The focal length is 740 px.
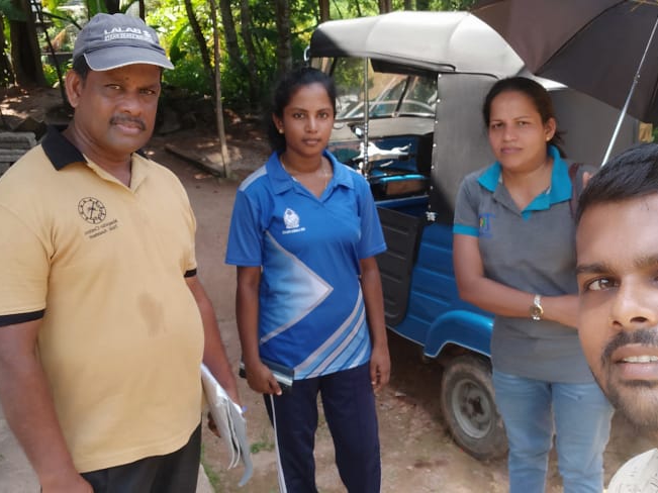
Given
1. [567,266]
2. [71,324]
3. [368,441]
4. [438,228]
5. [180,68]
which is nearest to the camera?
[71,324]

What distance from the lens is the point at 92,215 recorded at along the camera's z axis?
180cm

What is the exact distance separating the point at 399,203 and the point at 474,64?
44.3 inches

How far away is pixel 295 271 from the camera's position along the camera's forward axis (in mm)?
2599

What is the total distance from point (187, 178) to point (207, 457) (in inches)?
239

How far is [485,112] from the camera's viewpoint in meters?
2.53

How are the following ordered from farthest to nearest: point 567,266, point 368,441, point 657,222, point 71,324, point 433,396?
point 433,396
point 368,441
point 567,266
point 71,324
point 657,222

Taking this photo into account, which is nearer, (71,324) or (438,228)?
(71,324)

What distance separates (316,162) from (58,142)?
105cm

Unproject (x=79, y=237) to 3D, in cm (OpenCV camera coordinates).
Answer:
(-58, -2, 175)

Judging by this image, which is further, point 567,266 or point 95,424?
point 567,266

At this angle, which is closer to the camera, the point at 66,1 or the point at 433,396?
the point at 433,396

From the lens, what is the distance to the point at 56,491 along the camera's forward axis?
177 centimetres

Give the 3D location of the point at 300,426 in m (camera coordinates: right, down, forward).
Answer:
(-0.10, 0.66, 2.74)

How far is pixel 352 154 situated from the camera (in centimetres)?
469

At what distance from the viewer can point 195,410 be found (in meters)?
2.13

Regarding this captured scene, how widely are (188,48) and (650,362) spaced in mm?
14511

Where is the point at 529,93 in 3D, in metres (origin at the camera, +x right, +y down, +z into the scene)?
(0.66, -0.51, 2.42)

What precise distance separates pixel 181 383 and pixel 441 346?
2016 mm

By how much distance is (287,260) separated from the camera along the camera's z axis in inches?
102

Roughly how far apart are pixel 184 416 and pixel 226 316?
3.94m

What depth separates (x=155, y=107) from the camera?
207cm

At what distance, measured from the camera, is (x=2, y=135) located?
297 inches
